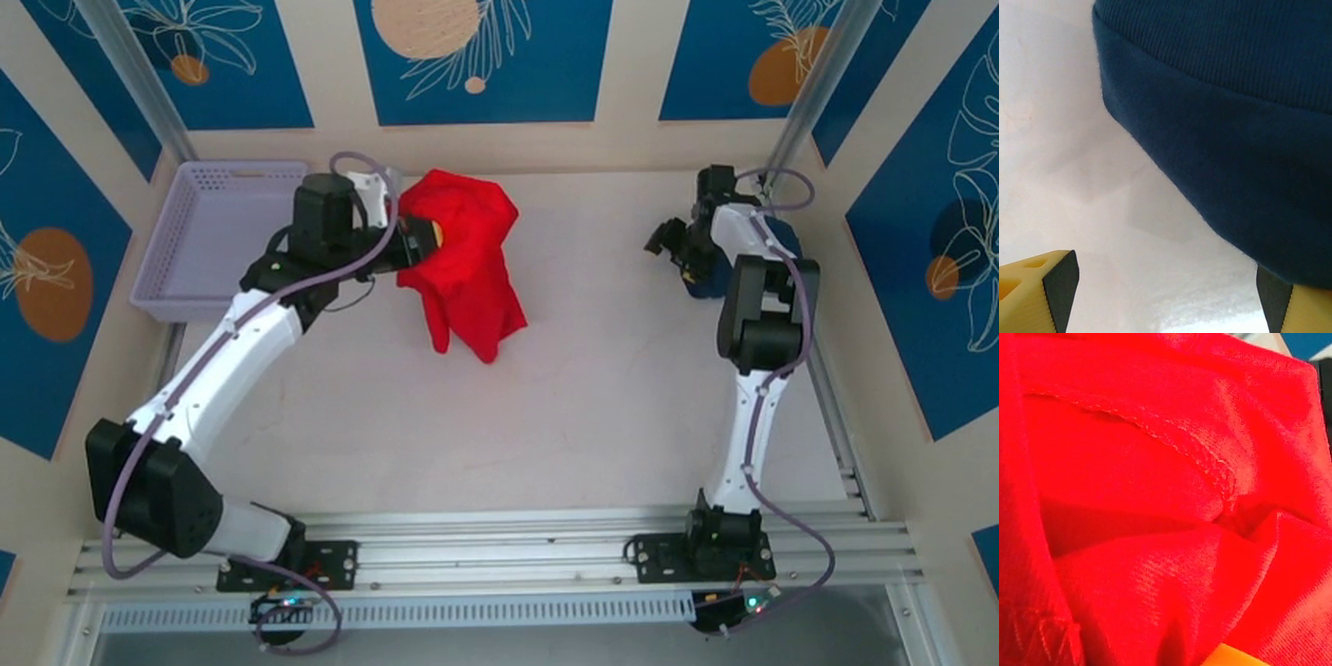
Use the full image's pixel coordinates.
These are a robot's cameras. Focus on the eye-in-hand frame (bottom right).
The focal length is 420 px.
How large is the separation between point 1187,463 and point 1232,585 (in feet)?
0.09

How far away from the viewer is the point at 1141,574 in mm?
66

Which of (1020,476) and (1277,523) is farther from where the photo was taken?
(1277,523)

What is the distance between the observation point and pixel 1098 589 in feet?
0.20

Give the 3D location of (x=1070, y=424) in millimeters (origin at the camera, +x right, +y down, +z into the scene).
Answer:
(-20, -16, 86)

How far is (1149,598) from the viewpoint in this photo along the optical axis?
0.212 ft

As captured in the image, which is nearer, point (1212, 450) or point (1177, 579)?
point (1177, 579)

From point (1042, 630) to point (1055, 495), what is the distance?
0.099 ft

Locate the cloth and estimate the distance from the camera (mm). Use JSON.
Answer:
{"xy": [1108, 506], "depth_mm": 82}

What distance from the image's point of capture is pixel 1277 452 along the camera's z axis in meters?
0.10

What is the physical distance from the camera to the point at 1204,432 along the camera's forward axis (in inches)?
3.59

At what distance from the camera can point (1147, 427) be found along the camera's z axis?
8.7 centimetres

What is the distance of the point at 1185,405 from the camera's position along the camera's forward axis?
0.304 ft

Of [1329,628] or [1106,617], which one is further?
[1329,628]

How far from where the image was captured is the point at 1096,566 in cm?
6.5

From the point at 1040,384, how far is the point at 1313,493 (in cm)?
6.7

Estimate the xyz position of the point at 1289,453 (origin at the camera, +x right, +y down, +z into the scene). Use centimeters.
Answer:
(2.9, -1.1, 10.1)

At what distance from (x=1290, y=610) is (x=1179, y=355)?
0.209 feet
